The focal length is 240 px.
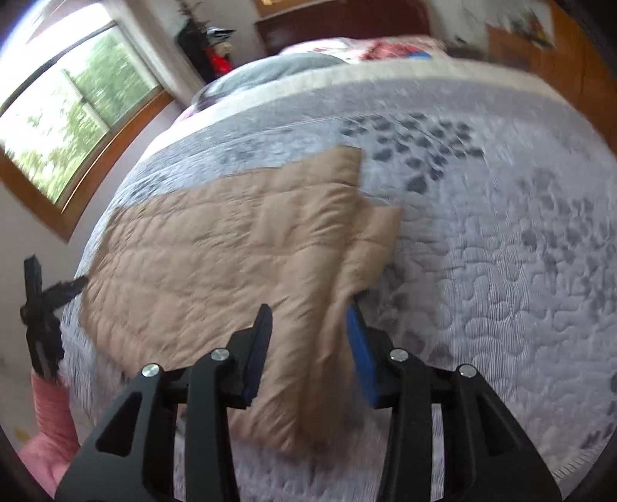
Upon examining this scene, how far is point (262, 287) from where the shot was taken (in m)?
0.225

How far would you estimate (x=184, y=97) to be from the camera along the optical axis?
148.1 centimetres

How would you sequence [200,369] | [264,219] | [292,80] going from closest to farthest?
[200,369]
[264,219]
[292,80]

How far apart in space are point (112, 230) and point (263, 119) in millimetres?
449

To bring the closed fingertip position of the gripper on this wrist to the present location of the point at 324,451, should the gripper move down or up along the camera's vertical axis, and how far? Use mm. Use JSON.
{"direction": "down", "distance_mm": 129}

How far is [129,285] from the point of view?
29.9 cm

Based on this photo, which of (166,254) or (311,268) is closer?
(311,268)

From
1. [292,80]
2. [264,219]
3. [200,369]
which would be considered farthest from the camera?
[292,80]

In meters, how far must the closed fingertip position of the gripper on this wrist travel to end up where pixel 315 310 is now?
0.045

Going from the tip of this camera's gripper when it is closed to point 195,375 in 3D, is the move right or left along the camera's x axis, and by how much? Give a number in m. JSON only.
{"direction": "left", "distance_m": 0.039}

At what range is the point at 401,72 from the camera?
1.339 feet

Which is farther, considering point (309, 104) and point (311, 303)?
point (309, 104)

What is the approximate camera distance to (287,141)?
1.237 feet

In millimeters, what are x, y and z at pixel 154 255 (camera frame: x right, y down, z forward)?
(-243, 4, 311)

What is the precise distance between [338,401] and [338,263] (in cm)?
11.3

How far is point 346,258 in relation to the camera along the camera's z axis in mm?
195

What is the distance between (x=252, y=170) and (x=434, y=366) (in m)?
0.326

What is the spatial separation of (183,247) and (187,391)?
274 mm

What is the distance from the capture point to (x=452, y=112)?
0.946 feet

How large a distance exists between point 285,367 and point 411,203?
0.206m

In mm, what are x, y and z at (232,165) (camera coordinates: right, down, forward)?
(-143, -162, 401)

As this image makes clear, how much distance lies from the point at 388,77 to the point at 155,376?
23.84 inches

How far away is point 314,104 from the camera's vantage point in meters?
0.422

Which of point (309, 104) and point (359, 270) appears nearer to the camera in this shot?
point (359, 270)

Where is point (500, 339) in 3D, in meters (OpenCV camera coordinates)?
(0.165, 0.075, 0.144)

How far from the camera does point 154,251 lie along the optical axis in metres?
0.315

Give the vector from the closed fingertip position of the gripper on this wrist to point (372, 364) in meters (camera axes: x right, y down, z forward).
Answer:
(0.021, 0.003, -0.054)
